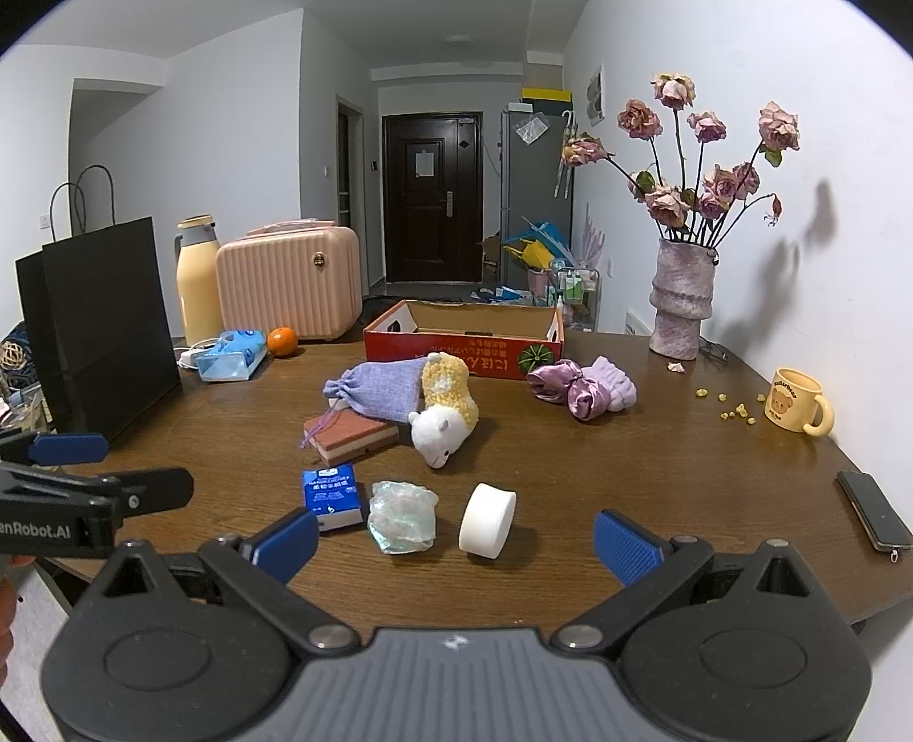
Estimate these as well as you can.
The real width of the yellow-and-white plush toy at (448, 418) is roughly 6.6 centimetres.
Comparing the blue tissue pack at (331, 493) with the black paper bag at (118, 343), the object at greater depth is the black paper bag.
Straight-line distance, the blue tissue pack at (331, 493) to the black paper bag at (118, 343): 47.4 centimetres.
